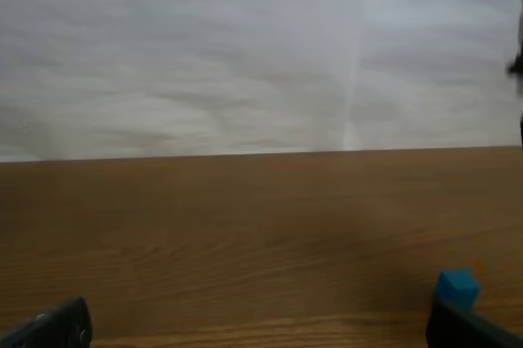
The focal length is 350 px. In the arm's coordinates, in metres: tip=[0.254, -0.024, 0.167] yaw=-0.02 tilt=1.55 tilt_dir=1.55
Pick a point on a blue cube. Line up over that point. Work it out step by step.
Blue cube: pixel (458, 288)
Where the gripper would land: below the image
Error right in the image ≈ 0.177 m
Error up in the image ≈ 0.182 m
Image right, in the arm's axes = (cos(yaw), sin(yaw)) = (cos(-0.02), sin(-0.02)) = (1.000, -0.020)
Image up, in the arm's axes = (-sin(yaw), cos(yaw)) = (0.020, 1.000)
Move = error right × image right + error up × image up = 0.177 × (1.000, -0.020) + 0.182 × (0.020, 1.000) = (0.181, 0.178) m
New position = tip + move = (0.254, -0.024) + (0.181, 0.178) = (0.435, 0.154) m
Distance to move = √(0.181² + 0.178²) = 0.254 m
Already lined up (within 0.02 m)? 0.254 ≥ 0.02, so no
